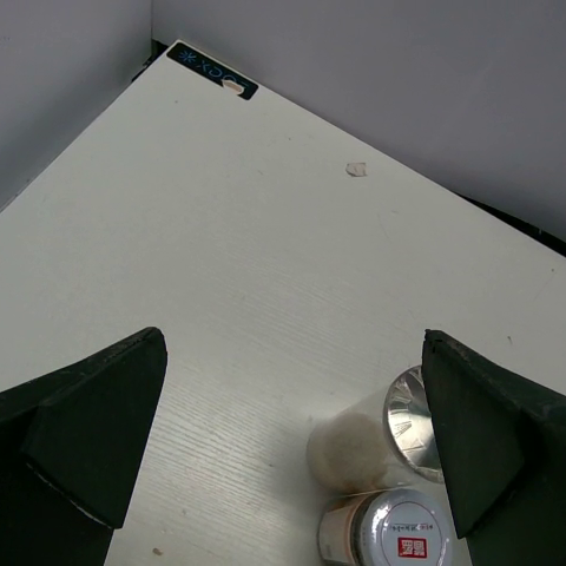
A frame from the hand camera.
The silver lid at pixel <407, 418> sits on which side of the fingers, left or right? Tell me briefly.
Confirmed: right.

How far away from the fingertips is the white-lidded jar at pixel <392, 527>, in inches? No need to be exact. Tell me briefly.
Roughly 8 in.

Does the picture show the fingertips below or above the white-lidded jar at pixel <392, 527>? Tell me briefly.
The fingertips appear above the white-lidded jar at pixel <392, 527> in the picture.

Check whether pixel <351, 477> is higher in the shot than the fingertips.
No.

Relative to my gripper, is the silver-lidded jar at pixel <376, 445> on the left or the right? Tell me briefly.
Right, judging by the image.

